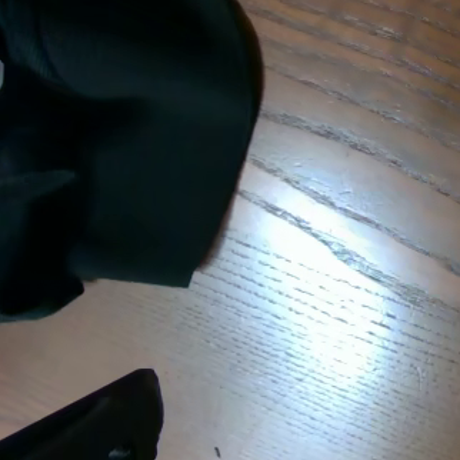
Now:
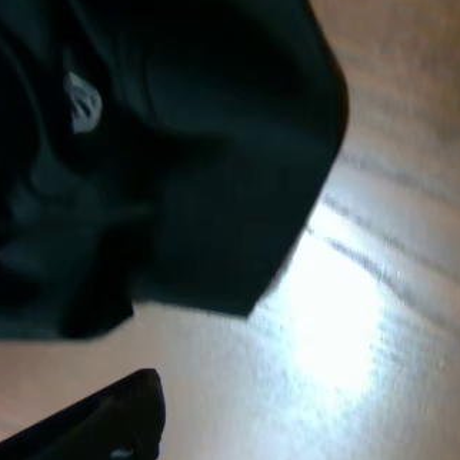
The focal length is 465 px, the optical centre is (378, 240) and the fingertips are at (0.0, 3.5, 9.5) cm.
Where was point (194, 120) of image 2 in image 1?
[103, 83]
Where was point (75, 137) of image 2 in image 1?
out of view
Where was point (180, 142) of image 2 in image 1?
[97, 107]
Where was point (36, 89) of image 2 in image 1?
out of view
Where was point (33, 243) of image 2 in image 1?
out of view
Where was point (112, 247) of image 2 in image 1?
[41, 220]
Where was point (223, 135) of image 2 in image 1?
[139, 98]
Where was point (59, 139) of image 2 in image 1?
out of view
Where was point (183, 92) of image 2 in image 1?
[86, 54]
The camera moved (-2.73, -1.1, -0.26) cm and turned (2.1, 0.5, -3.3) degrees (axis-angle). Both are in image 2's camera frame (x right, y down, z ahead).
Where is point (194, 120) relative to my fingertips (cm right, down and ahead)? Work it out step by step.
Same point in image 1: (103, 83)
Lens distortion: small
Corrected for the turn = (103, 83) rotated by (-2.1, -0.5, 3.3) degrees = (110, 86)
Parallax in x = 110 − 194 = -84 px
Pixels from centre = 110 − 378 = -268 px
Depth = (focal length × move right − pixels from centre × move ahead) / parallax = (465 × (-2.73) − (-268) × (-0.26)) / (-84) = (-1269.45 − 69.68) / (-84) = -1339.13 / (-84) = 15.9 cm
Right of the camera = (x − centre x) × depth / focal length = (194 − 378) × 15.9 / 465 = -6.3 cm
Down from the camera = (y − centre y) × depth / focal length = (120 − 240) × 15.9 / 465 = -4.1 cm
Offset = (right, down, depth) − fingertips = (-6.3, -4.1, 15.9) − (0.0, 3.5, 9.5) = (-6.3, -7.6, 6.4) cm
Between the fingers? no
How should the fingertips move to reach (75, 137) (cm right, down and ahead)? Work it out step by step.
Same point in image 1: out of view, so can't triangulate
Estimated depth ≈ 16.4 cm
Right of the camera = (x − centre x) × depth / focal length = (75 − 378) × 16.4 / 465 = -10.7 cm
Down from the camera = (y − centre y) × depth / focal length = (137 − 240) × 16.4 / 465 = -3.6 cm
Offset = (right, down, depth) − fingertips = (-10.7, -3.6, 16.4) − (0.0, 3.5, 9.5) = (-10.7, -7.1, 6.9) cm
Between the fingers? no
